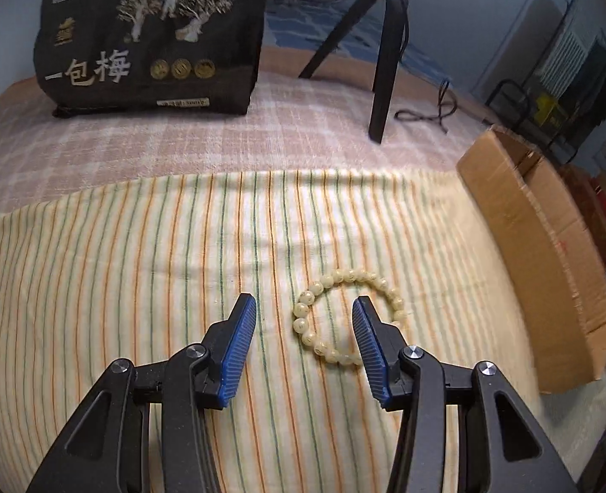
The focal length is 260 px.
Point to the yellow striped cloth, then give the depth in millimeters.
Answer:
(131, 285), 116 millimeters

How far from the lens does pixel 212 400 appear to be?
2.51 inches

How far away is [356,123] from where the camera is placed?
237 mm

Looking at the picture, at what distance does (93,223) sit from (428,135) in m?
0.336

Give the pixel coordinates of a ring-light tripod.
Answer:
(386,64)

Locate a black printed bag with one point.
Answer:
(148,43)

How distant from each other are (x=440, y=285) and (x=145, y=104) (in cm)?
27.4

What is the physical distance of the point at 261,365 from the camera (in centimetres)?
11.6

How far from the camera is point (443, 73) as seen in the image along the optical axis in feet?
1.830

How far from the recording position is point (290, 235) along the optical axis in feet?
0.502

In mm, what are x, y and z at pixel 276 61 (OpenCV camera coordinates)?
(-34, -238, 276)

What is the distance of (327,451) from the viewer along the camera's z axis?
100 millimetres

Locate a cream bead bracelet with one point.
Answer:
(307,340)

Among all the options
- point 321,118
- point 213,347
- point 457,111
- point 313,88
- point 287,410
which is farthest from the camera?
point 457,111

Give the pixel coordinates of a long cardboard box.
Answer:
[534, 264]

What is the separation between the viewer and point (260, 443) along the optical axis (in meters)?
0.097

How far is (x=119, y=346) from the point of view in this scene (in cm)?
10.0

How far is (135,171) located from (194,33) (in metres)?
0.113

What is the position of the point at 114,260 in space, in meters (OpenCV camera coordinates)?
(-0.104, 0.009, 0.118)

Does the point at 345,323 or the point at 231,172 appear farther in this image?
the point at 231,172

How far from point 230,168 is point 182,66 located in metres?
0.098

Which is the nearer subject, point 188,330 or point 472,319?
point 188,330
